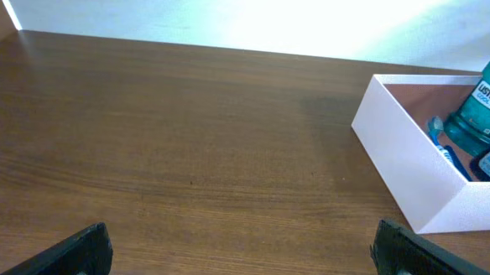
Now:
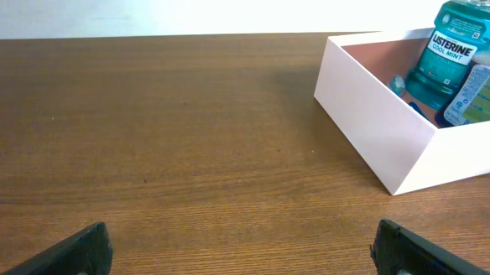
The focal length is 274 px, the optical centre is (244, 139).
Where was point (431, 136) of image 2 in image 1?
[461, 186]
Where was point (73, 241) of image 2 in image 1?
on the gripper
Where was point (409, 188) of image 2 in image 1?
[433, 229]
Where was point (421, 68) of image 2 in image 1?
[462, 113]
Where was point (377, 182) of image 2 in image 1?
[402, 218]
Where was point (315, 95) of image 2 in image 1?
[352, 125]
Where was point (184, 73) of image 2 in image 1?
[232, 86]
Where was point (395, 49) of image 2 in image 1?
[437, 93]
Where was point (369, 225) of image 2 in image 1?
hidden
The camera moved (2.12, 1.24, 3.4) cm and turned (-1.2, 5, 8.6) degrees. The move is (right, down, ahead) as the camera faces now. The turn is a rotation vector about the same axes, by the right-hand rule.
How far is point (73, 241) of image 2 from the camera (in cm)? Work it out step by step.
Match in image 1: it moves with the camera, so can't triangulate
Depth by eye ≈ 7.7 cm
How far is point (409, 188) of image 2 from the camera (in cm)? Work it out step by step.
Match in image 1: (433, 229)
Lens distortion: small
With the camera's turn undone = (433, 229) rotated by (1.2, -5, -8.6) degrees = (409, 192)
Parallax in y = 192 − 188 = 4 px, too small to triangulate
Depth by eye ≈ 28.4 cm
